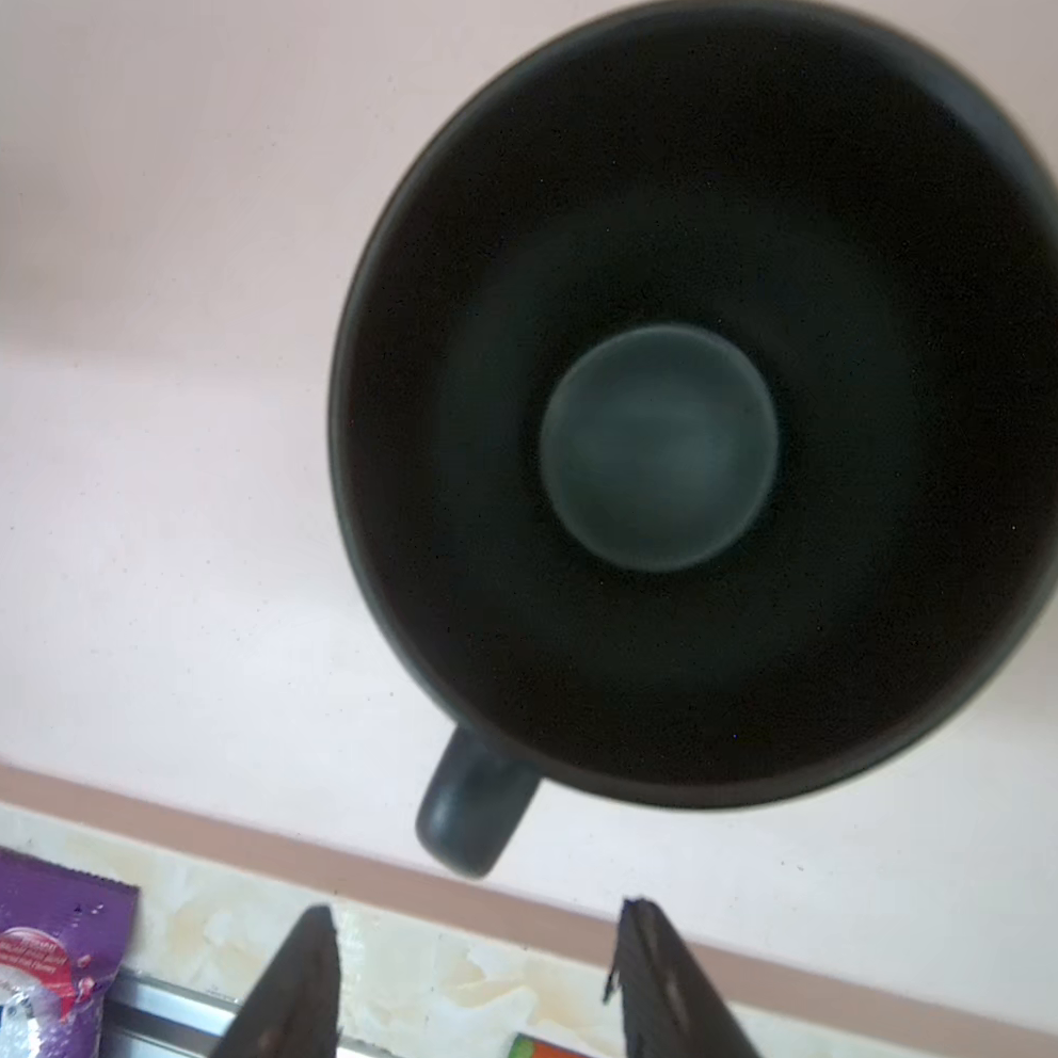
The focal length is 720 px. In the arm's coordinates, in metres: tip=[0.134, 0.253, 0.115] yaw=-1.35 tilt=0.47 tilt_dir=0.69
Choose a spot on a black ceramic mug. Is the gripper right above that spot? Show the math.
Black ceramic mug: pixel (718, 366)
Where the gripper would land: (499, 885)
Gap right in the image ≈ 0.038 m
Gap up in the image ≈ 0.086 m
Image right, in the arm's axes = (cos(yaw), sin(yaw)) = (cos(-1.35), sin(-1.35)) = (0.219, -0.976)
Image up, in the arm's axes = (-sin(yaw), cos(yaw)) = (0.976, 0.219)
Move = gap right * image right + gap up * image up = 0.038 * (0.219, -0.976) + 0.086 * (0.976, 0.219) = (0.092, -0.018) m
New position = tip + move = (0.134, 0.253) + (0.092, -0.018) = (0.226, 0.235) m
Length of the move = sqrt(0.092^2 + (-0.018)^2) = 0.094 m
Lined up (within 0.02 m)? 0.094 >= 0.02, so no
